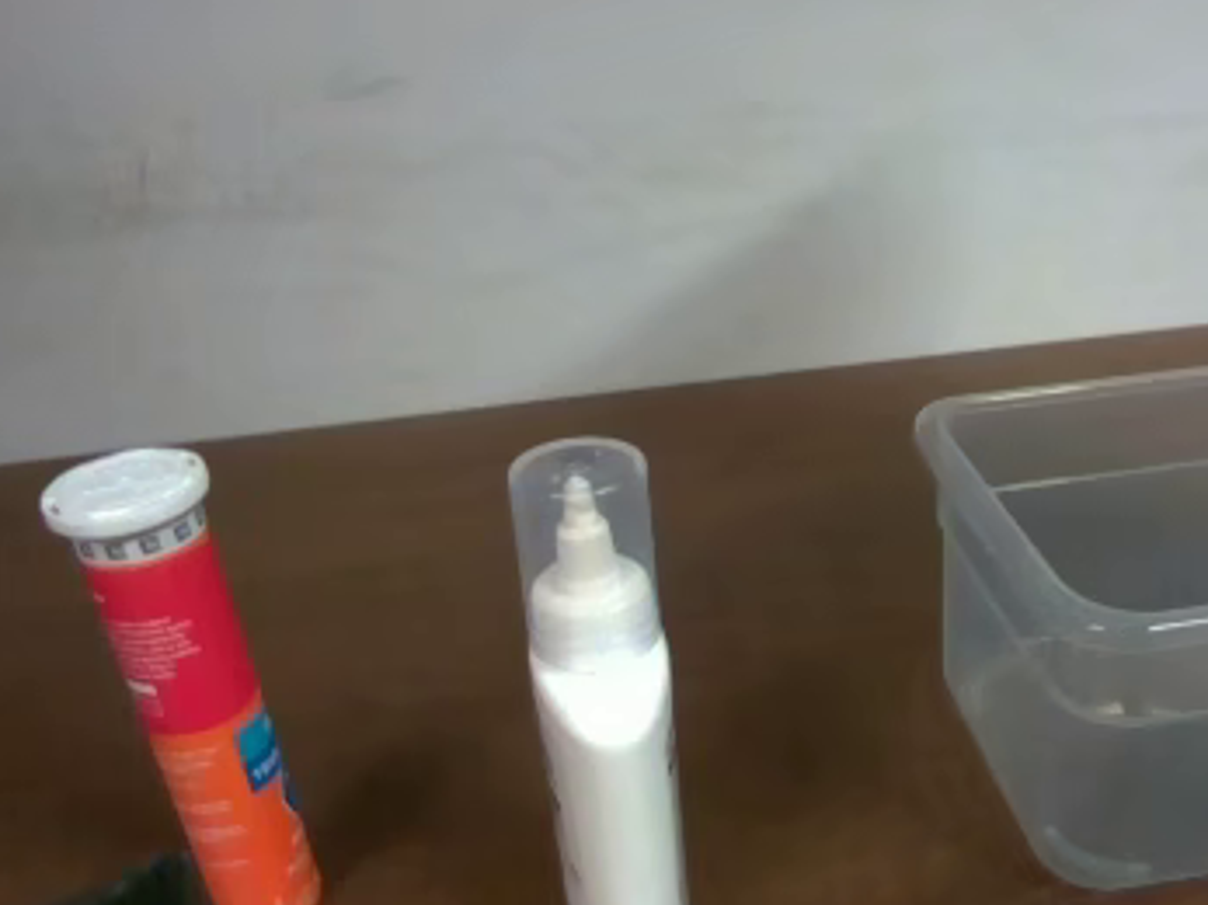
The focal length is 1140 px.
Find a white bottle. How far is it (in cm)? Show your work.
Position in the image: (597, 624)
Edge pixels: (543, 728), (668, 716)
Span in pixels = sqrt((668 - 543)**2 + (728 - 716)**2) = 126 px
Real span ~ 2.7 cm
Distance = focal length * real span / span in pixels = 1140 * 2.7 / 126 = 24.4 cm
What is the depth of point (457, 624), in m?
0.443
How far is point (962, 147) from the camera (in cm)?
61.3
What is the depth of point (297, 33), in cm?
52.0
